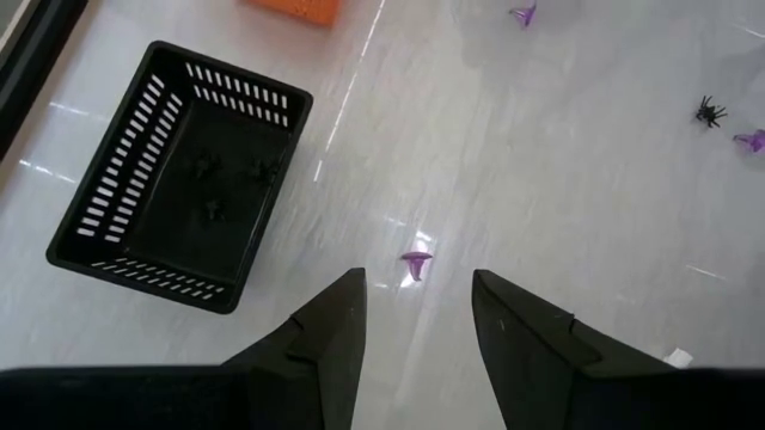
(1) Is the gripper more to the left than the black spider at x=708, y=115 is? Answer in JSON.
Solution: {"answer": true}
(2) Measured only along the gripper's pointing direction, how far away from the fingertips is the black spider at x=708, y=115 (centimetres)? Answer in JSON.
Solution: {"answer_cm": 29.5}
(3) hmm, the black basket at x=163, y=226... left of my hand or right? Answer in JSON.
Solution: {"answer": "left"}
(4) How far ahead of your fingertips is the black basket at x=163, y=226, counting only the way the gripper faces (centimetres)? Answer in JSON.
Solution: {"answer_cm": 16.6}
